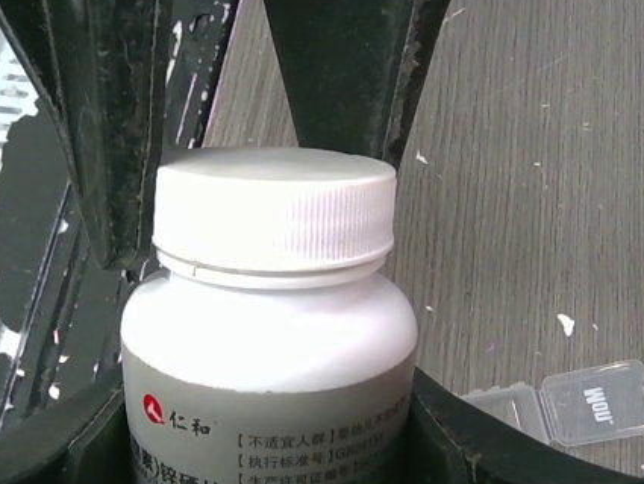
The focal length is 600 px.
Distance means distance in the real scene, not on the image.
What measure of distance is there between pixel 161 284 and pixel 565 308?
23.8cm

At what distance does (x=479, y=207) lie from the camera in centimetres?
30.3

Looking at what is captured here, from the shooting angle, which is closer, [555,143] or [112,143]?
[112,143]

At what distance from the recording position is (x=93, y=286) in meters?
0.289

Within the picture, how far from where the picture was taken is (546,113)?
0.323 m

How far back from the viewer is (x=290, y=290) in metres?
0.083

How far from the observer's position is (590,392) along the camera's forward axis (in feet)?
0.792

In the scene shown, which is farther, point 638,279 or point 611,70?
point 611,70

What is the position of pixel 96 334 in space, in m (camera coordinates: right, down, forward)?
(-0.110, 0.045, 0.280)

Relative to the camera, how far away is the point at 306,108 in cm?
12.2

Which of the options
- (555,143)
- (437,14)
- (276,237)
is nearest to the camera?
(276,237)

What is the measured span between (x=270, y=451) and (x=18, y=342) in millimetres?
243

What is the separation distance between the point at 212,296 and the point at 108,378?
1.77 inches

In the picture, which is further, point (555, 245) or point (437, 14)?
point (555, 245)

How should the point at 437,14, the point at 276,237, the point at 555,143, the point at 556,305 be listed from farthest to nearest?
the point at 555,143, the point at 556,305, the point at 437,14, the point at 276,237

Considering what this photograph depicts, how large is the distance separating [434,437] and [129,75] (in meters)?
0.068

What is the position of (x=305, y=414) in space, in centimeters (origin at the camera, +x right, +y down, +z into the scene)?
(-0.2, 2.4, 8.0)

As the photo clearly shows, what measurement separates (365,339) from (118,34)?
2.09 inches

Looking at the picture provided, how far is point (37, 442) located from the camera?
0.269 ft

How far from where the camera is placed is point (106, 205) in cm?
8.9

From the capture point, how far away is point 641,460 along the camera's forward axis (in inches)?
10.17

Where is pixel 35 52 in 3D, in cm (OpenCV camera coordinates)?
(-4.8, -3.2, 9.8)

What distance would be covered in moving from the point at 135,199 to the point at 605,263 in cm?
26.0
